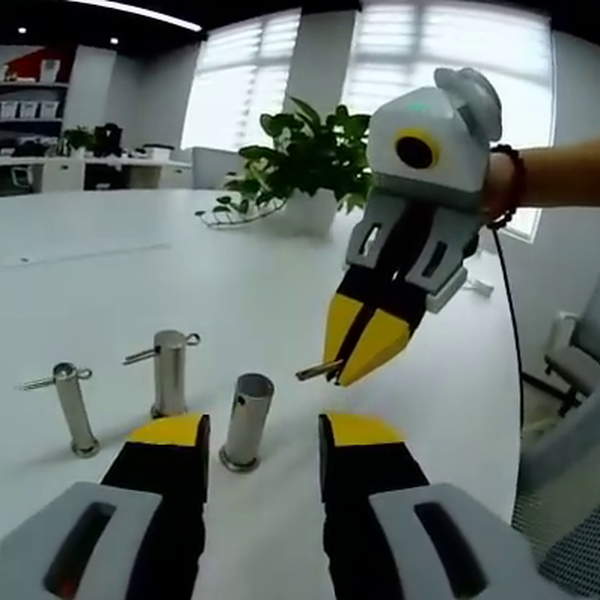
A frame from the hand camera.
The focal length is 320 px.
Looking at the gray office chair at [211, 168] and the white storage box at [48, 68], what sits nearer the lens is the gray office chair.
